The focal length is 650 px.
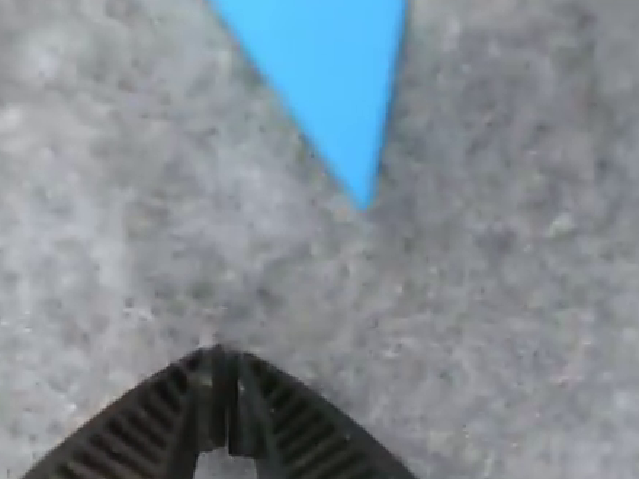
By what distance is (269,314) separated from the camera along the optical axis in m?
0.12

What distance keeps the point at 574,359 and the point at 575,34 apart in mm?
59

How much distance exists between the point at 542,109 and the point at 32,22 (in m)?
0.09

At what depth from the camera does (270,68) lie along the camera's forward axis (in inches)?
3.96

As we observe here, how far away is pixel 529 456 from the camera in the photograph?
131 millimetres

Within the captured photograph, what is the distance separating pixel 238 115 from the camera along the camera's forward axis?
0.11 m

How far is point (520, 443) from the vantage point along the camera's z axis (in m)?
0.13

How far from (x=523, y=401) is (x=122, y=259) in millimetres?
80

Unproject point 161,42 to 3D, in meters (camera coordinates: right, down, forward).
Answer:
(-0.026, -0.032, 0.106)

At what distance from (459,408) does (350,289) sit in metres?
0.03

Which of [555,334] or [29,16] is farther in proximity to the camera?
[555,334]

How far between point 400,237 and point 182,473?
5.4 centimetres

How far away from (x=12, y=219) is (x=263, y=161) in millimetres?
43

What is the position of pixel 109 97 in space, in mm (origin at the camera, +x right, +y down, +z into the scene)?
(-34, -23, 106)

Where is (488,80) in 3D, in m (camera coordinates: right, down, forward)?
(0.029, -0.027, 0.115)

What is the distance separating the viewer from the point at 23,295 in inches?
4.31

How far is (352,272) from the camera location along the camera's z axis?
118mm

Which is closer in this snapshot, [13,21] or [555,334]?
[13,21]

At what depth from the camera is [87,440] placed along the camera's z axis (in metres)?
0.09

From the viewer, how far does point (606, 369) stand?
0.13 meters

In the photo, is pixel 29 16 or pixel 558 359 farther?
pixel 558 359
